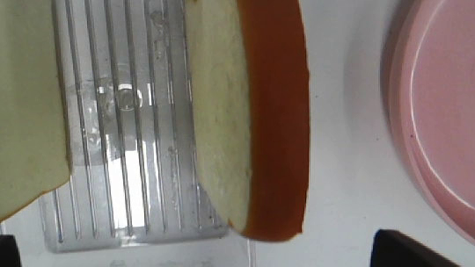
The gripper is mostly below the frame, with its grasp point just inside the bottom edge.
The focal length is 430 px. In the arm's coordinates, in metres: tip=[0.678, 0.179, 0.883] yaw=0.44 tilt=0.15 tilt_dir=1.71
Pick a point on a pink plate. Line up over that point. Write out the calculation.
Pink plate: pixel (434, 72)
Where the gripper would land: (179, 147)
Error right in the picture ≈ 0.150 m
Error up in the picture ≈ 0.050 m
Picture right, in the arm's axes = (cos(yaw), sin(yaw)) = (cos(0.44), sin(0.44)) = (0.905, 0.426)
Picture up, in the arm's axes = (-sin(yaw), cos(yaw)) = (-0.426, 0.905)
Move = error right × picture right + error up × picture up = 0.150 × (0.905, 0.426) + 0.050 × (-0.426, 0.905) = (0.114, 0.109) m
Target = tip + move = (0.678, 0.179) + (0.114, 0.109) = (0.792, 0.288) m
Length of the move = √(0.114² + 0.109²) = 0.158 m
Lined up to begin with (within 0.02 m)? 0.158 ≥ 0.02, so no
